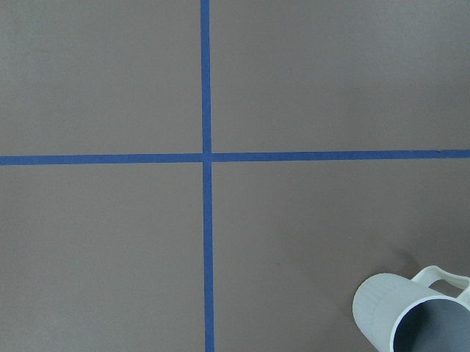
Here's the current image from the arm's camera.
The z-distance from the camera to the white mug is 29.3 cm.
